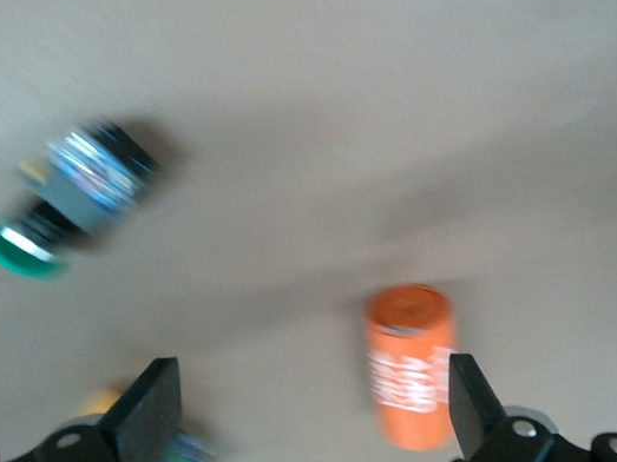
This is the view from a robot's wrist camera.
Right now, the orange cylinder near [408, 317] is 8.5 cm from the gripper tips.
